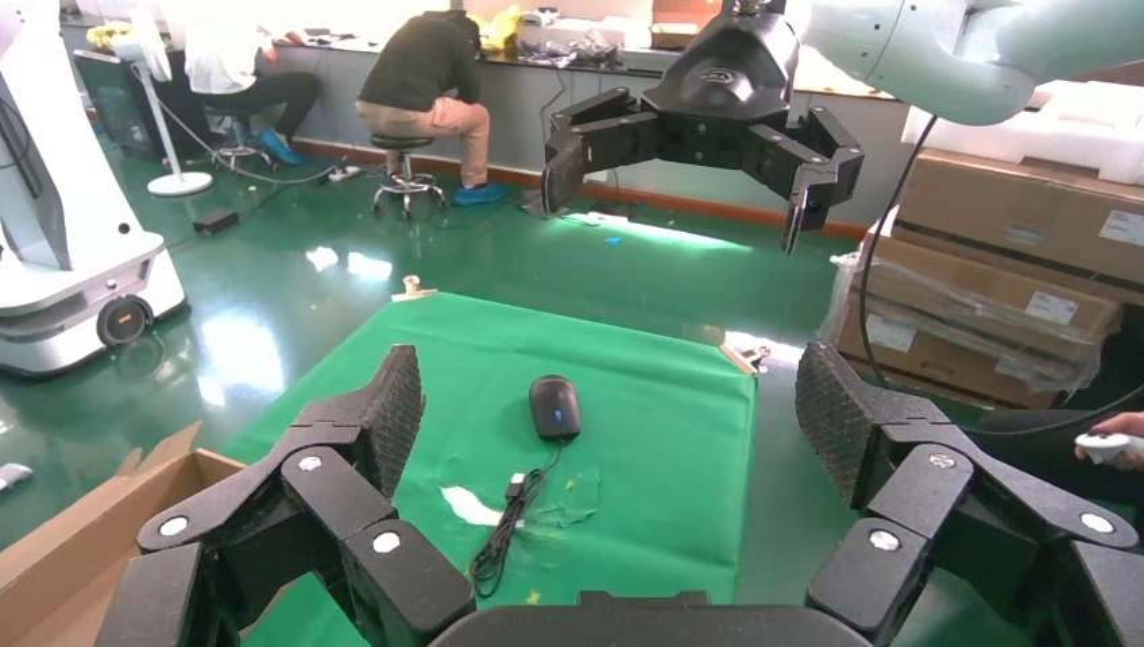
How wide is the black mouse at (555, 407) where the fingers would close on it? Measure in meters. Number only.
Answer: 0.061
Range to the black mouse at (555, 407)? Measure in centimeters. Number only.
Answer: 75.5
